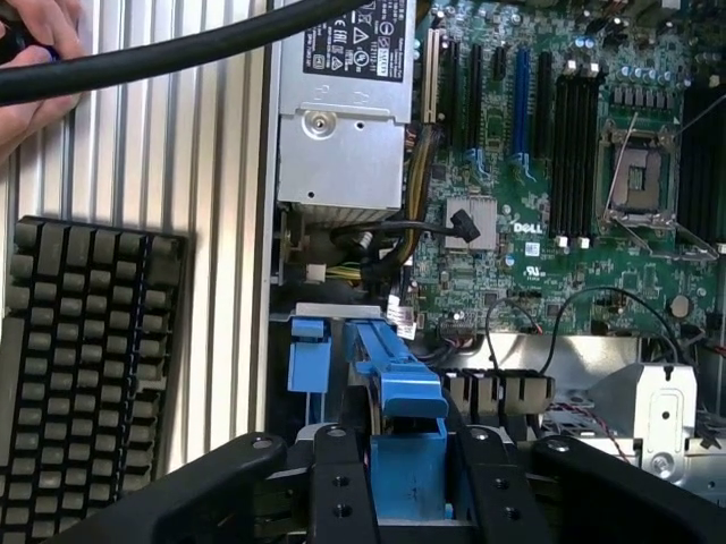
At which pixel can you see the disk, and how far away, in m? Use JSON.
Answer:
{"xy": [410, 414], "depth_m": 0.116}

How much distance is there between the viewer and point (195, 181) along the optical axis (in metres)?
0.377

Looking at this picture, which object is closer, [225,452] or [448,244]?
[225,452]

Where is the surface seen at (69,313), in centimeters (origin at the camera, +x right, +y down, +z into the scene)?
(-22.4, 2.8, 33.9)

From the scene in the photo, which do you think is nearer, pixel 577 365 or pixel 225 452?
pixel 225 452

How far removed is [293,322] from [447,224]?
0.623 feet

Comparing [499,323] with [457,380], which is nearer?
[457,380]

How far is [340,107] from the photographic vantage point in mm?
221

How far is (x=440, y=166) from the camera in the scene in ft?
1.244

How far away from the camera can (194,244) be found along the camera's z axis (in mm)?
379

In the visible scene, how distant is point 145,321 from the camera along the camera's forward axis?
0.343 metres

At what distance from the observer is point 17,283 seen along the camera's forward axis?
1.100 ft

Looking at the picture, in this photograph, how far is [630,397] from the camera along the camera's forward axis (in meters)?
0.327

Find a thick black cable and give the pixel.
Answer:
[171,52]

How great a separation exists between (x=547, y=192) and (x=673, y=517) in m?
0.355

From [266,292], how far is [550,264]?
0.919 feet

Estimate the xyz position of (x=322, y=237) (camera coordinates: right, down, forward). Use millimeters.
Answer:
(-32, -32, 364)

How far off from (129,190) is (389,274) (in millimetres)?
232

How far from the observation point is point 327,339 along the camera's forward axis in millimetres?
241
